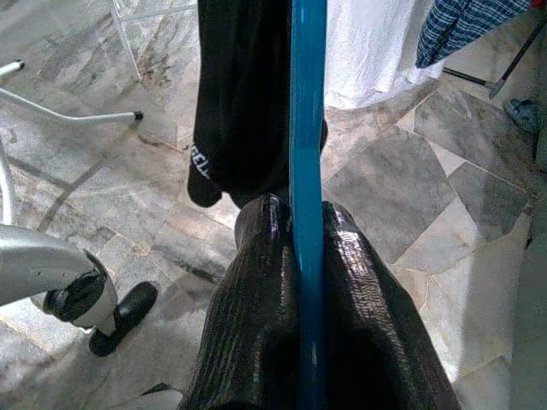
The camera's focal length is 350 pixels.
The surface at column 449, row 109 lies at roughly 1184 mm from the camera.
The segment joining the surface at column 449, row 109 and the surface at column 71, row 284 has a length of 1207 mm.
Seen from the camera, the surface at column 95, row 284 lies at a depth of 521 mm.
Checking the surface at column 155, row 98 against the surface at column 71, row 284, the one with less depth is the surface at column 71, row 284.
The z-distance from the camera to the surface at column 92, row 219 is 932 mm.
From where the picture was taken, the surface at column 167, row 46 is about 1251 mm away.
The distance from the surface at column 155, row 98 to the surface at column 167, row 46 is 256 mm.
